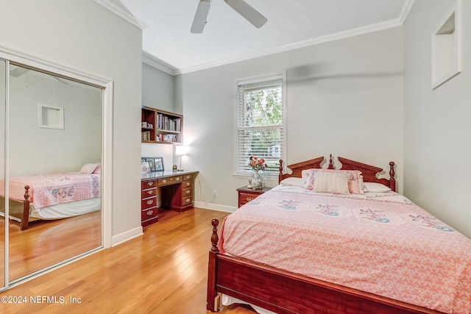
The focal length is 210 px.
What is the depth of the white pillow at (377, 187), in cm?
271.7
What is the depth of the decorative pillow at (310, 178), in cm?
299.2
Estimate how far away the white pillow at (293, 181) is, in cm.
322.3
